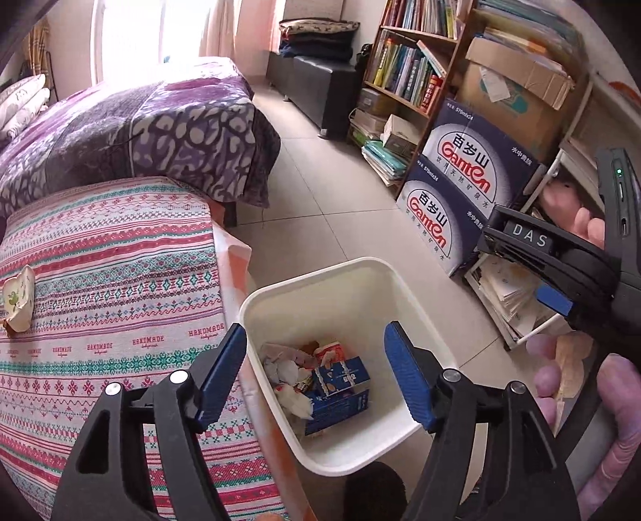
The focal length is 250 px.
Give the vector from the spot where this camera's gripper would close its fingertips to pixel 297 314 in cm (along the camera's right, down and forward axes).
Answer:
(-2.7, 3.5, 21.8)

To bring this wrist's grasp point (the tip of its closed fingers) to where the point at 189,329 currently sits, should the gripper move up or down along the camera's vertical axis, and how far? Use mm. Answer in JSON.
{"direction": "down", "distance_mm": 34}

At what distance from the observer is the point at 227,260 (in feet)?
0.982

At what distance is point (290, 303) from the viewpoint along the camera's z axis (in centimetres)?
31.8

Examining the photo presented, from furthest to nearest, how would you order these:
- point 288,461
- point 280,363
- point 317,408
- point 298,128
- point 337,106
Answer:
point 298,128
point 337,106
point 280,363
point 317,408
point 288,461

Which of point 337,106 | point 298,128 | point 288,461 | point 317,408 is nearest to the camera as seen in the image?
point 288,461

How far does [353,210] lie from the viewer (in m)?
0.838

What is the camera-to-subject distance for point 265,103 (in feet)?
4.721

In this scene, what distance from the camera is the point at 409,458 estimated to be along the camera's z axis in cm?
38.8

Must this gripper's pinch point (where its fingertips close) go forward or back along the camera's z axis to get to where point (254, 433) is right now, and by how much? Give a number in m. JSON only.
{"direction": "forward", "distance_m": 0.054}

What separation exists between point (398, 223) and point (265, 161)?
20.71 inches

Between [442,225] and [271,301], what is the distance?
650mm

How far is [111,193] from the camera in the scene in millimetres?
326

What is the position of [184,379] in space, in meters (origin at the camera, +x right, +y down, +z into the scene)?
(-0.044, 0.038, 0.067)

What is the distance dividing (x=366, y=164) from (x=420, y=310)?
93.9 cm

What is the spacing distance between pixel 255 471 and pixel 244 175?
0.526m

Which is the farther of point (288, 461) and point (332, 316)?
point (332, 316)

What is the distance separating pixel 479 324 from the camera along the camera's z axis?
25.14 inches

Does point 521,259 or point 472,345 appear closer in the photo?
point 521,259

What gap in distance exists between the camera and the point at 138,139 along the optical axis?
363mm

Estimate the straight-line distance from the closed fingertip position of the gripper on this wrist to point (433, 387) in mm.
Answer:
73

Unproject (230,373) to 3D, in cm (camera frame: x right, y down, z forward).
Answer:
(-3.4, 4.3, 8.8)

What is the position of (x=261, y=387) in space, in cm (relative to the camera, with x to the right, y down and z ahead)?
(-5.3, 11.8, 21.4)

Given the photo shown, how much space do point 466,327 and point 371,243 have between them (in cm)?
39.8

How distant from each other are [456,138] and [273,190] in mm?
631

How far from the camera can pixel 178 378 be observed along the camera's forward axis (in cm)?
6.7

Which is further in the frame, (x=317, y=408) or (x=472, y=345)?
(x=472, y=345)
